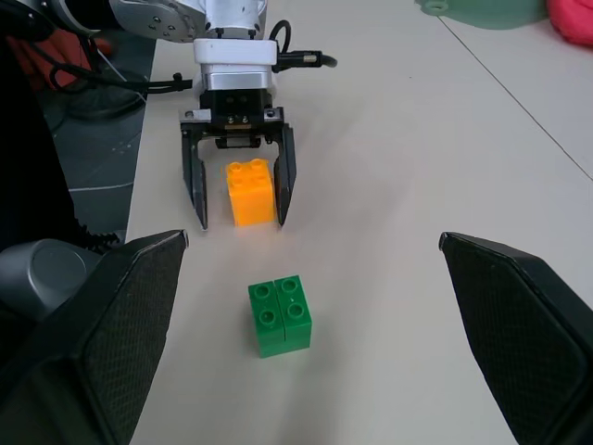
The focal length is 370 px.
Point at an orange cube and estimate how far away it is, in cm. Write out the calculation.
Position in the image: (247, 178)
Edges: (246, 163), (256, 222)
Size in pixels = sqrt((256 - 246)^2 + (222 - 163)^2) = 60 px
Physical size: about 4.5 cm
Depth = focal length * physical size / size in pixels = 370 * 4.5 / 60 = 27.8 cm
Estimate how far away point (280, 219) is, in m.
0.276
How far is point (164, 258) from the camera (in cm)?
8.7
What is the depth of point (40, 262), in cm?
37.1
